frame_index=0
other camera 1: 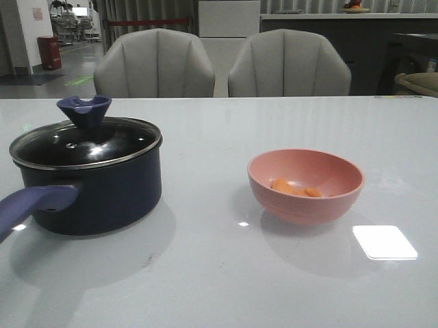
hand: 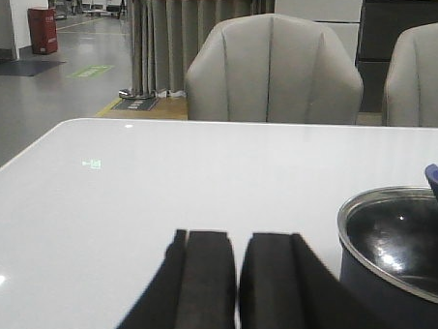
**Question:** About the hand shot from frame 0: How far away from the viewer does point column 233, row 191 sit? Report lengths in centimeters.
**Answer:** approximately 62.4 cm

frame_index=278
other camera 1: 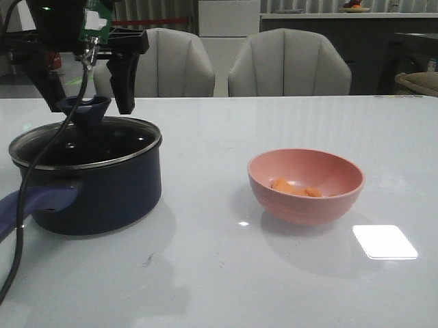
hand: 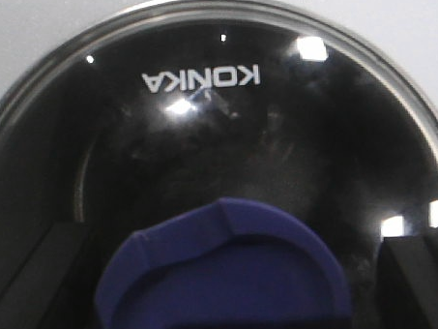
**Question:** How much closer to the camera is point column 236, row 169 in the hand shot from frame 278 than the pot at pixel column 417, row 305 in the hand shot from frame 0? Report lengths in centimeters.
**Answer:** 11.3 cm

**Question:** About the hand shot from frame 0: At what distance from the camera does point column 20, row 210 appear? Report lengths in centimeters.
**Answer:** approximately 57.1 cm

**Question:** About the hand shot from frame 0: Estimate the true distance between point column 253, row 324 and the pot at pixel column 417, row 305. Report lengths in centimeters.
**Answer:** approximately 23.0 cm

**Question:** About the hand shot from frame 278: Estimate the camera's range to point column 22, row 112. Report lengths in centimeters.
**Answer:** approximately 15.6 cm

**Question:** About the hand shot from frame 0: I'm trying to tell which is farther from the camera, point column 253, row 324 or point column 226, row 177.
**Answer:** point column 226, row 177

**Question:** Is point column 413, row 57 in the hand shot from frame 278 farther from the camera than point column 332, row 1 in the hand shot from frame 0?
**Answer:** nope

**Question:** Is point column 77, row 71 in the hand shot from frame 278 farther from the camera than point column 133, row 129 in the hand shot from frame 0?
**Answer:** nope

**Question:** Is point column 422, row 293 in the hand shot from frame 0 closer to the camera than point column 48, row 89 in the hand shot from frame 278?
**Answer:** nope

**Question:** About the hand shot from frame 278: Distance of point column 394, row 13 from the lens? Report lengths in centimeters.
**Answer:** approximately 23.4 cm

